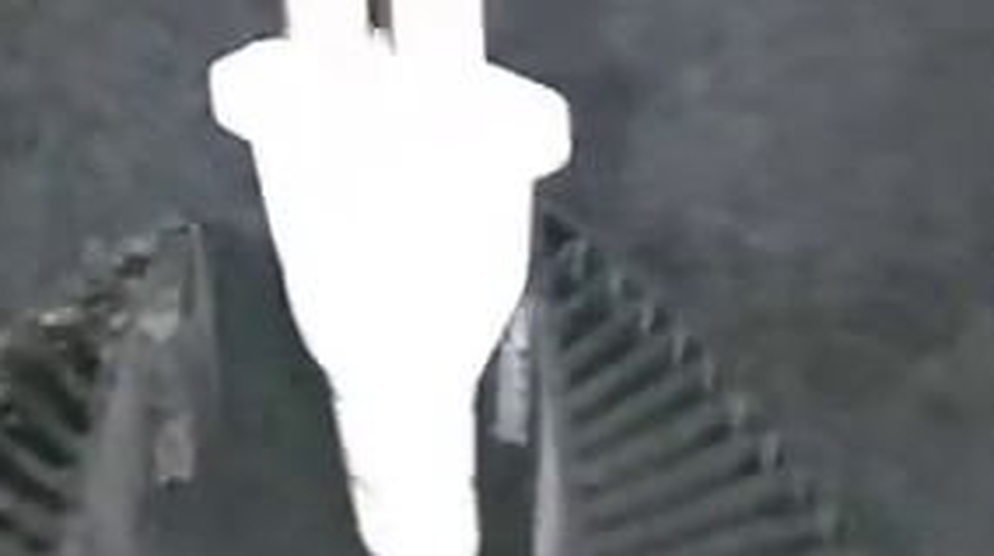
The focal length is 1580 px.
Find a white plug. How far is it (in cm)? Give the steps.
Pixel: (400, 152)
Opposite edges: (275, 243), (569, 141)
Size in the image = sqrt((569 - 275)**2 + (243 - 141)**2) = 311 px
True size ~ 2.1 cm
Depth = focal length * true size / size in the image = 1580 * 2.1 / 311 = 10.7 cm
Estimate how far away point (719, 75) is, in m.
0.116
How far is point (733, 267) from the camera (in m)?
0.121
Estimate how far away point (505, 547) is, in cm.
12.8
